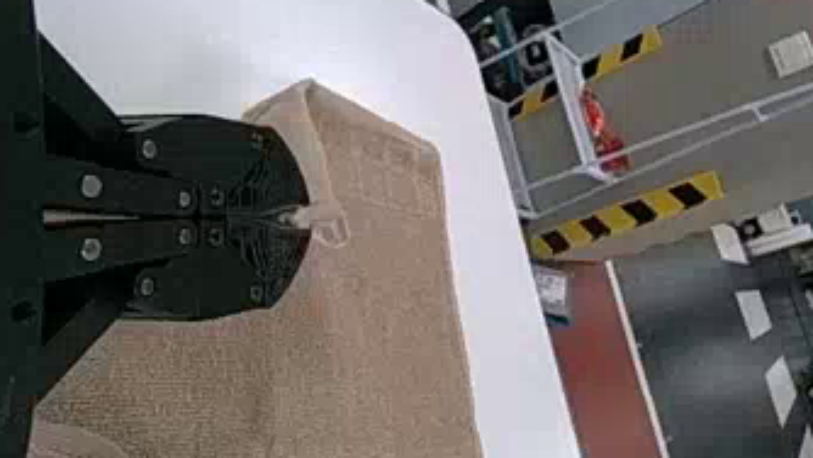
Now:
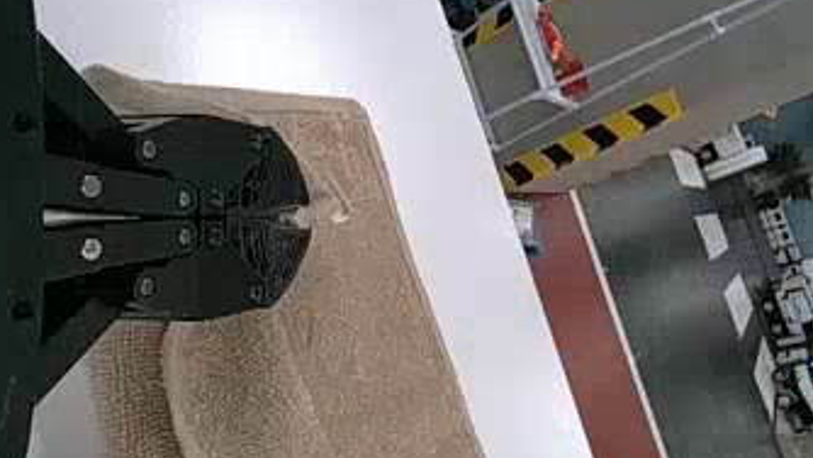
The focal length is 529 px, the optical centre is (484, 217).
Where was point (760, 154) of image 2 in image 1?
[807, 232]
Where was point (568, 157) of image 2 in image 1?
[606, 229]
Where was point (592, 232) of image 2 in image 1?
[626, 304]
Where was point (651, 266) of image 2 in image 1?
[686, 343]
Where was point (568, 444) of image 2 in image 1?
out of view
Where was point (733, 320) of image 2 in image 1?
[774, 406]
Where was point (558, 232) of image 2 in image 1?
[591, 302]
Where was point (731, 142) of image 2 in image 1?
[776, 218]
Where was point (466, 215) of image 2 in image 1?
[498, 316]
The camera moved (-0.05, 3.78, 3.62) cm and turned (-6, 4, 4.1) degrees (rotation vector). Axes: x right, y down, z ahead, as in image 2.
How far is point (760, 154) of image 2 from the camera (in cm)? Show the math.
Same point in image 1: (807, 232)
Lens distortion: small
Without the rotation = (807, 232) rotated by (6, -4, -4.1) degrees = (758, 156)
Disparity in x = 758 - 760 = -2 px, too small to triangulate
Estimated depth ≈ 808.8 cm
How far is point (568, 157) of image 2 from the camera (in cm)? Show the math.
Same point in image 1: (606, 229)
Lens distortion: small
Without the rotation = (606, 229) rotated by (6, -4, -4.1) degrees = (567, 166)
Disparity in y = 166 - 157 = 9 px, too small to triangulate
Estimated depth ≈ 209.6 cm
